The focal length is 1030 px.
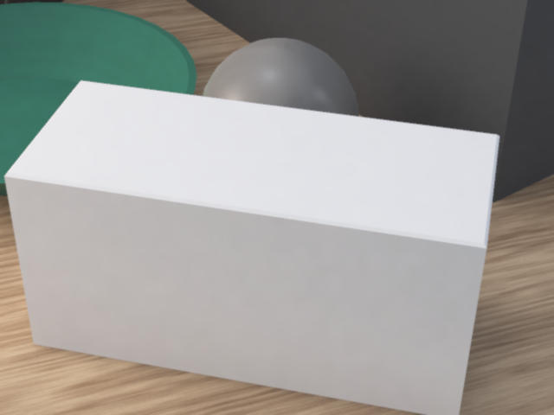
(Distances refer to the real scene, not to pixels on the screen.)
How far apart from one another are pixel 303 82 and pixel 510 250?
3.60 inches

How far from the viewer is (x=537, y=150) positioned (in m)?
0.376

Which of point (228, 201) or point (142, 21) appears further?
point (142, 21)

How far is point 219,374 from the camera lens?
301mm

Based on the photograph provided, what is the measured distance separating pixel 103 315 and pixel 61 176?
0.046m

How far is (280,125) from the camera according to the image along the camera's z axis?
0.975 ft

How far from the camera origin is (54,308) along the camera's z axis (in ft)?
0.988

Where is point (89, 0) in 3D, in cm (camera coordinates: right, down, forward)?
(-9.3, -10.3, 51.2)

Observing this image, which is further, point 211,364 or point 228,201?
point 211,364

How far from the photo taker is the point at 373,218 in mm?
261

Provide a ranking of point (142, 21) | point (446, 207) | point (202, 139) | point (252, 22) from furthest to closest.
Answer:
point (252, 22) > point (142, 21) > point (202, 139) > point (446, 207)

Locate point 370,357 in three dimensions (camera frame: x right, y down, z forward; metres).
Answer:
(0.026, 0.041, 0.283)

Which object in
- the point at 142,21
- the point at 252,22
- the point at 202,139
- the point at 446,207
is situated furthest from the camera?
the point at 252,22

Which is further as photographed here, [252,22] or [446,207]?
[252,22]

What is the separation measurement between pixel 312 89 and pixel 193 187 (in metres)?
0.085

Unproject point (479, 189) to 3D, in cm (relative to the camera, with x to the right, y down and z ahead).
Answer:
(5.3, -0.5, 27.2)

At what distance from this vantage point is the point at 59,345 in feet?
1.017

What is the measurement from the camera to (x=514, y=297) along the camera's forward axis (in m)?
0.333

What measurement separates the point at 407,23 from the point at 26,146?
0.498 ft

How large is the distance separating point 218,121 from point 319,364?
2.97 inches

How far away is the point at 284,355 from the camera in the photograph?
0.291 m

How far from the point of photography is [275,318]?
0.283 meters

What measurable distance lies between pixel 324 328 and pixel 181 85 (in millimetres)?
151
